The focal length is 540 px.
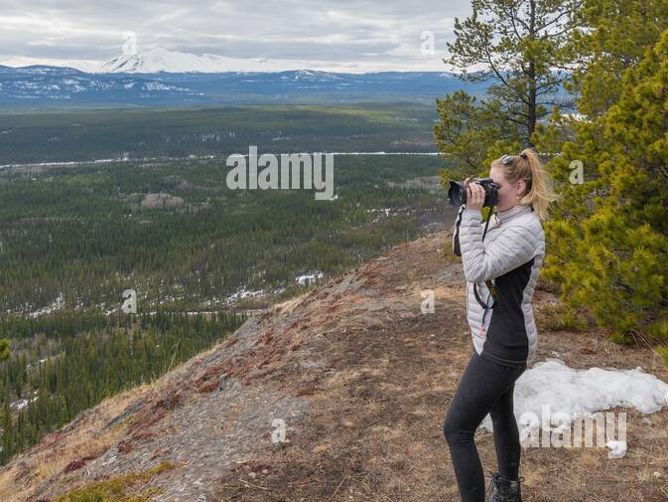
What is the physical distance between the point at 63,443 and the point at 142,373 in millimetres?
29943

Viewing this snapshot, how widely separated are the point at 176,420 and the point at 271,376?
6.81 ft

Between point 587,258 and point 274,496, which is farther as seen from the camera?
point 587,258

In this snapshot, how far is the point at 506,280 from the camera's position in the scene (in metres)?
4.40

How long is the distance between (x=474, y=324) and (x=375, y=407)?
186 inches

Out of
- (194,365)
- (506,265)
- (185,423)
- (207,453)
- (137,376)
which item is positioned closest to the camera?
(506,265)

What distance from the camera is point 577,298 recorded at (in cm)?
1061

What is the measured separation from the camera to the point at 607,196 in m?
10.3

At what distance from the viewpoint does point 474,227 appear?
443 centimetres

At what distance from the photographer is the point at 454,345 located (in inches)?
448

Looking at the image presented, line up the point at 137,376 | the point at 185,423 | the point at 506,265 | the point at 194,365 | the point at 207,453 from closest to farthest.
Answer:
1. the point at 506,265
2. the point at 207,453
3. the point at 185,423
4. the point at 194,365
5. the point at 137,376

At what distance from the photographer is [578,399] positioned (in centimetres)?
839

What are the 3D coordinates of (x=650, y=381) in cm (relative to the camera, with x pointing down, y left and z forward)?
(191, -466, 879)

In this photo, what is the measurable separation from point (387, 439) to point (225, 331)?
178 feet

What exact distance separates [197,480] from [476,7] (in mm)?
18428

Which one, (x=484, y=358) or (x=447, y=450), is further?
(x=447, y=450)

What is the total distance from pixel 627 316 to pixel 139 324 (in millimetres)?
59805

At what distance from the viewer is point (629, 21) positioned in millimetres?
13353

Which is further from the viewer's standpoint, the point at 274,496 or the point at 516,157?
the point at 274,496

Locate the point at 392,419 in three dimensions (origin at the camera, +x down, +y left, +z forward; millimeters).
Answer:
(2484, -812, 8381)

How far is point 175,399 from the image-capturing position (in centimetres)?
1298

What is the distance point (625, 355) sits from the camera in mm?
10215

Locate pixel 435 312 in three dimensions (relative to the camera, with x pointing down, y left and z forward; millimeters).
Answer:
(1469, -2395, 13807)
